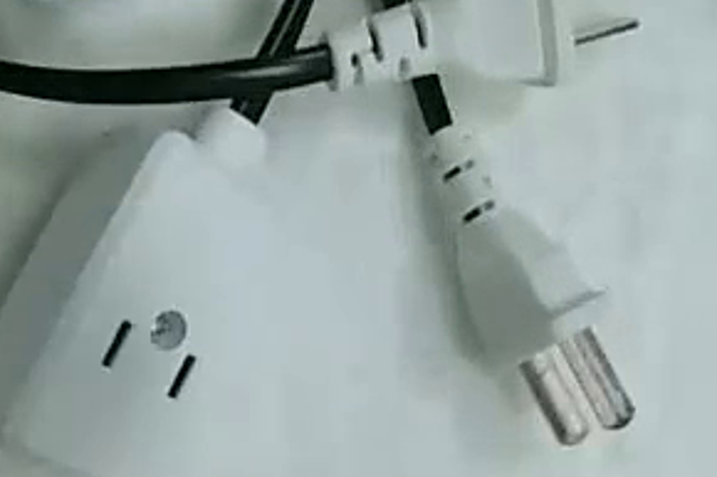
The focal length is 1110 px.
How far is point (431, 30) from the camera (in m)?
0.160
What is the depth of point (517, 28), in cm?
16.4
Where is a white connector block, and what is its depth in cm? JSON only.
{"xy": [122, 371], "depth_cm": 15.1}
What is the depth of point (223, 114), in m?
0.156
